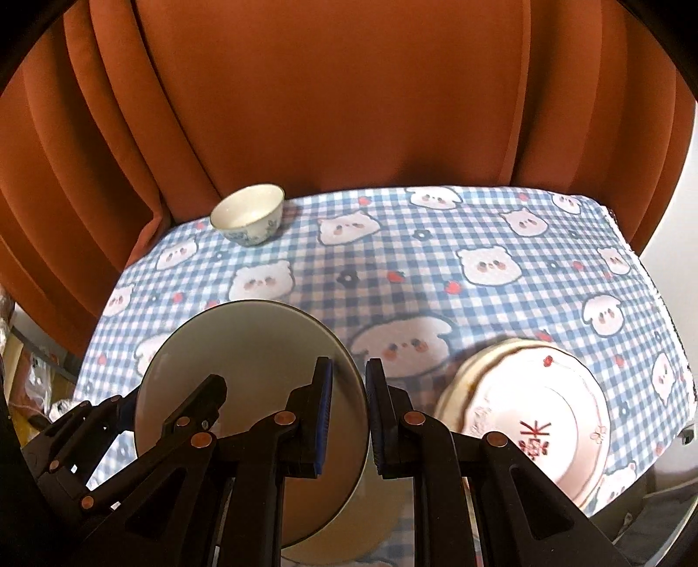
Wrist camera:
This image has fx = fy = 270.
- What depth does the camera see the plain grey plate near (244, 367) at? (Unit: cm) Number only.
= 14.1
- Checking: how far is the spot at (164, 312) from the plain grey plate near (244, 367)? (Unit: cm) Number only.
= 32.4
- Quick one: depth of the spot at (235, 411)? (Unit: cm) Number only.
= 14.1
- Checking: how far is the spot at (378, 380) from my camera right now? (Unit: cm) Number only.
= 9.8
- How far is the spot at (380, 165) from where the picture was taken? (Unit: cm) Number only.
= 45.3
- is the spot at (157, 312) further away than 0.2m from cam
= yes
